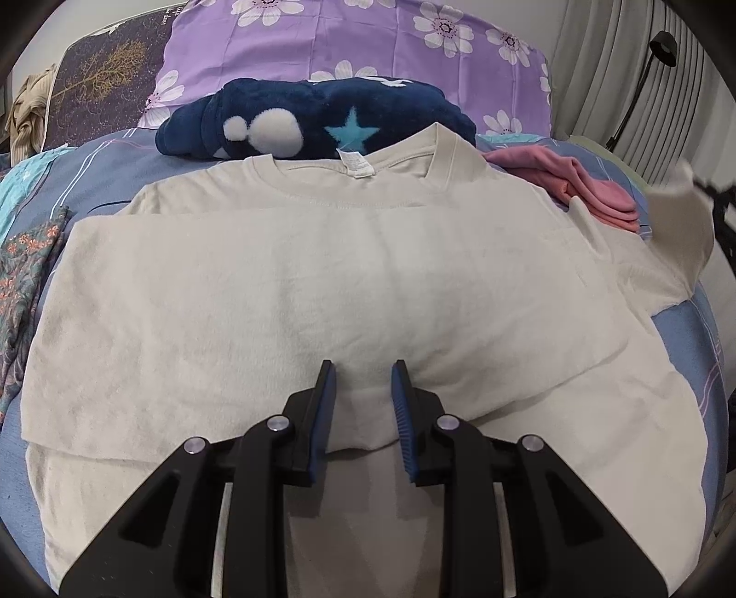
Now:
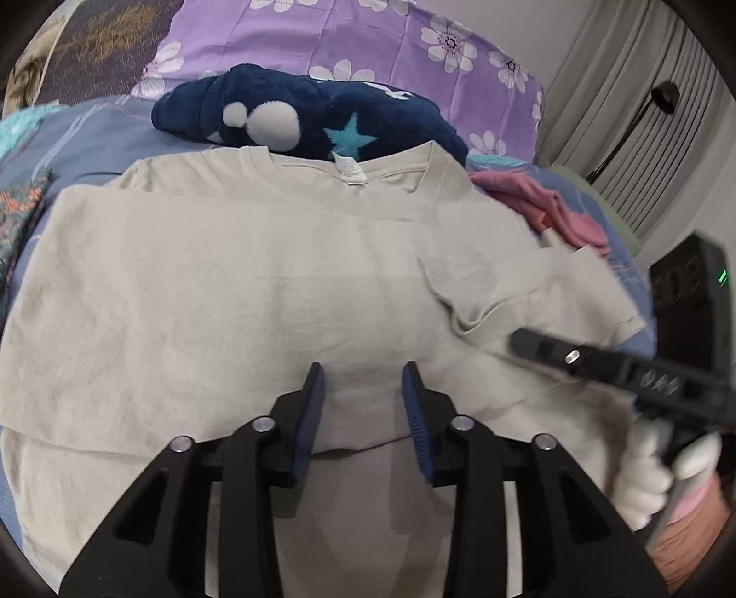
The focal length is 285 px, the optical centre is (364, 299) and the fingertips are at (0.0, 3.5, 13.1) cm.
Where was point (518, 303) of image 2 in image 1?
[547, 277]
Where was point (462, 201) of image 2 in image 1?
[477, 180]
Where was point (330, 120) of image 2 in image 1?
[328, 118]
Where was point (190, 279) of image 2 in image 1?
[198, 291]
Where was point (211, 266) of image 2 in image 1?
[218, 276]
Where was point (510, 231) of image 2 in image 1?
[532, 204]
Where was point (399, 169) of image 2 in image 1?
[407, 156]
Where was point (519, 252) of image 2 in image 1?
[544, 224]
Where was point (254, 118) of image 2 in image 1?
[254, 129]
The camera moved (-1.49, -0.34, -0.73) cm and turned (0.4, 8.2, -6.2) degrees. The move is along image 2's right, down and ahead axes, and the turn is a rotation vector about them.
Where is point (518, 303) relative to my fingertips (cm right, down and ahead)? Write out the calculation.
Same point in image 1: (547, 277)
Lens distortion: too large to triangulate
Depth by eye ≈ 19.2 cm
Right of the camera ≈ 11.6 cm
Down from the camera ≈ 0.3 cm
From the fingertips = (right, down, depth) − fingertips = (11.6, 0.3, 19.2) − (0.0, 3.5, 13.1) = (11.6, -3.2, 6.1) cm
Is that point where the fingertips would close? no
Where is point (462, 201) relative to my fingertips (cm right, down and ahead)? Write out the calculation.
Same point in image 1: (477, 180)
Lens distortion: too large to triangulate
Depth by eye ≈ 27.6 cm
Right of the camera ≈ 10.3 cm
Down from the camera ≈ -10.4 cm
From the fingertips = (right, down, depth) − fingertips = (10.3, -10.4, 27.6) − (0.0, 3.5, 13.1) = (10.3, -13.9, 14.5) cm
Is that point where the fingertips would close? no
